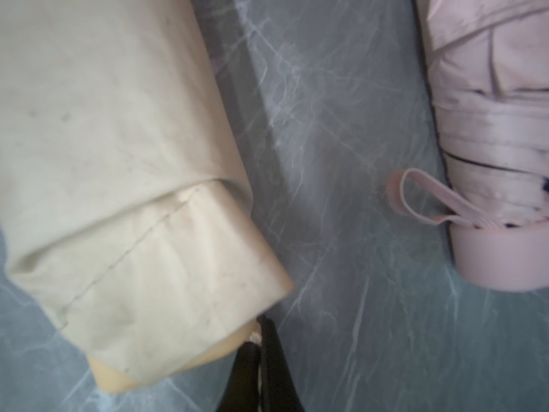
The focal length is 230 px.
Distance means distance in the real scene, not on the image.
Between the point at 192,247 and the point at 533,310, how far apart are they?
17.6cm

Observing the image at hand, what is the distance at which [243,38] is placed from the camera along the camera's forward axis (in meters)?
0.099

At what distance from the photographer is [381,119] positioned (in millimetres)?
112

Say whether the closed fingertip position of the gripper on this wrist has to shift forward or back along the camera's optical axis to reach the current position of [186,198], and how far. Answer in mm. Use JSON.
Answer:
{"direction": "back", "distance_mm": 35}

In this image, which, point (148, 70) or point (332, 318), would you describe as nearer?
point (148, 70)

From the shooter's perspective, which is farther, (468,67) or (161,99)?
(468,67)

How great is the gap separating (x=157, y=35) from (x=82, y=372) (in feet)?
0.380

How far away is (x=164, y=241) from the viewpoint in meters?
0.059

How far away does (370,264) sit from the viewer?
0.363ft

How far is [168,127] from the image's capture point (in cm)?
6.1

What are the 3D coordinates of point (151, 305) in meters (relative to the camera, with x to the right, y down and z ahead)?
(-0.033, 0.025, 0.060)

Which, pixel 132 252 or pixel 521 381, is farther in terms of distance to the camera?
pixel 521 381

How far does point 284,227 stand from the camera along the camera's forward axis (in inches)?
4.04

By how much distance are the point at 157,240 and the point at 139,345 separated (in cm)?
2.8

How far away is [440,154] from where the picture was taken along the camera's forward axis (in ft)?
0.387

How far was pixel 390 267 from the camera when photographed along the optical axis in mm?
113

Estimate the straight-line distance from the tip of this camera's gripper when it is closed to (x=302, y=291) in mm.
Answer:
24

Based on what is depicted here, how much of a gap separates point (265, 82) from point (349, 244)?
7.8cm

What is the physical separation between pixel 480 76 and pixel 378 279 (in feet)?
0.275

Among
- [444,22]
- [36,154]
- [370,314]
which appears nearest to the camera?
[36,154]

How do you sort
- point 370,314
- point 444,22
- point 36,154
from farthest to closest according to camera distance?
point 370,314 > point 444,22 > point 36,154

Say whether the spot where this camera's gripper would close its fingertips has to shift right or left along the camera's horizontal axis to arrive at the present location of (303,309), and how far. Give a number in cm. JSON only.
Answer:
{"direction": "right", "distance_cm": 1.7}

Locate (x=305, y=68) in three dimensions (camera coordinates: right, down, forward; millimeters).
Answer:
(14, -58, 105)

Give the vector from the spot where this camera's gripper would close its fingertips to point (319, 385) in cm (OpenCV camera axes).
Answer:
(2.5, 2.6, 1.0)

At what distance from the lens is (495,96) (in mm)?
86

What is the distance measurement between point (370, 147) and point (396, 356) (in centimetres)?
9.2

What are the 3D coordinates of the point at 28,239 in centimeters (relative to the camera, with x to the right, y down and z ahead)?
(-5.9, 0.7, 5.2)
